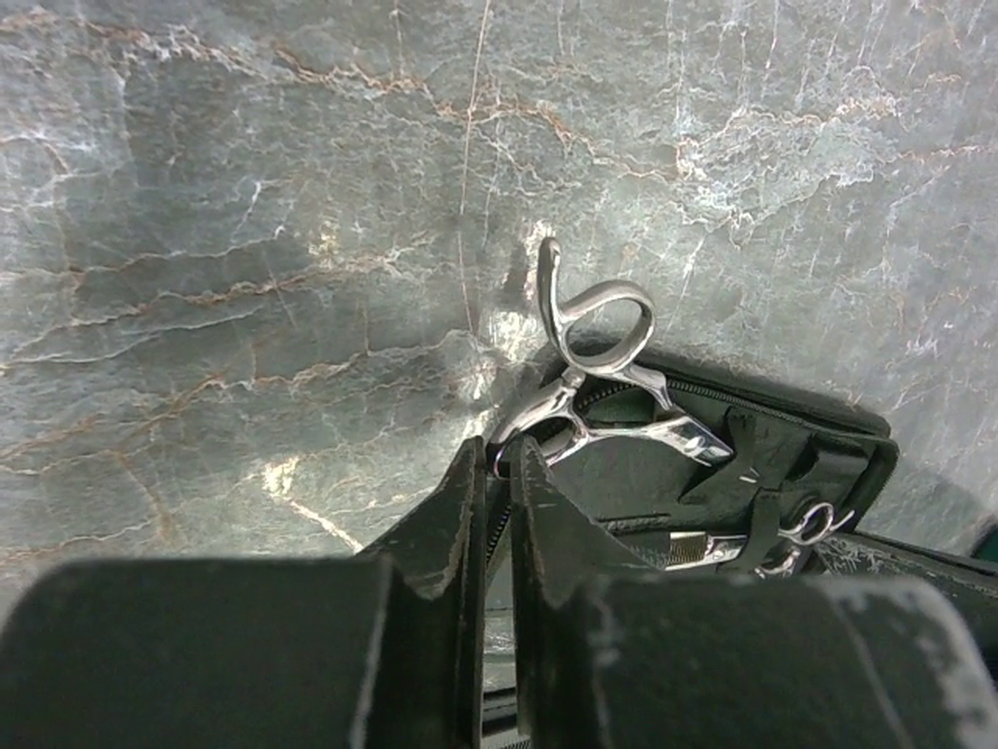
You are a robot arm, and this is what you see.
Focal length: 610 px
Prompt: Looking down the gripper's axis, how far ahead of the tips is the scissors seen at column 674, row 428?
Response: 27 mm

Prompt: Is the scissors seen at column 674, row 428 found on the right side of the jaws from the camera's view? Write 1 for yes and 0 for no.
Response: 1

